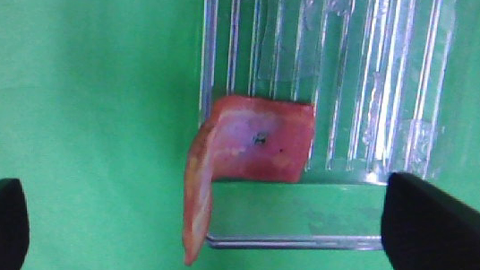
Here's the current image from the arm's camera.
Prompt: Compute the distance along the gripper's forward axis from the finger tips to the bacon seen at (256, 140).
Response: 10.1 cm.

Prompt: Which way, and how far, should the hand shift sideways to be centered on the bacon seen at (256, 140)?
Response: Right by 2.8 cm.

